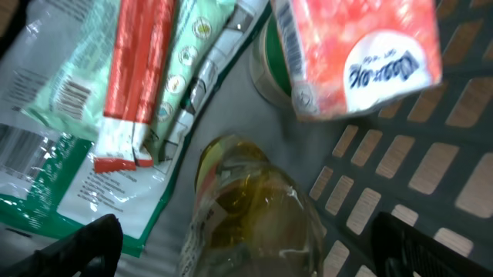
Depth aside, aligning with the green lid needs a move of 0.6 inches right and 2.1 inches up.
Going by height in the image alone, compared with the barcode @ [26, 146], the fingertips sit lower.
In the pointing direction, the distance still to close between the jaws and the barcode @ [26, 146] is 2.9 inches.
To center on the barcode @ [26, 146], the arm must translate left.
